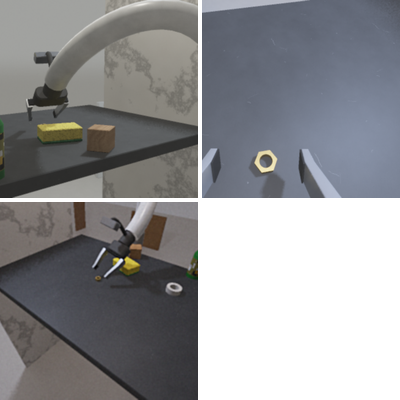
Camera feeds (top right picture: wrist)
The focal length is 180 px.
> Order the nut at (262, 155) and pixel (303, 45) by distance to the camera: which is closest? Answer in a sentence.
The nut at (262, 155) is the nearer one.
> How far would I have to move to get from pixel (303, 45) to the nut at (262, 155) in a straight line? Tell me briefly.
roughly 175 millimetres
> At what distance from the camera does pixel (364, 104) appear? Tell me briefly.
238 millimetres.
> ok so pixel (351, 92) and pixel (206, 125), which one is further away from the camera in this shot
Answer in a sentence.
Pixel (351, 92) sits farther back.
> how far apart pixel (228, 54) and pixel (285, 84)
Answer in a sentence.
My estimate is 95 millimetres.
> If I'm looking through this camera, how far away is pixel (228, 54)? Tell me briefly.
241 millimetres from the camera.
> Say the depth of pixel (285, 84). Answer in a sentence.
The camera is 232 millimetres from pixel (285, 84).
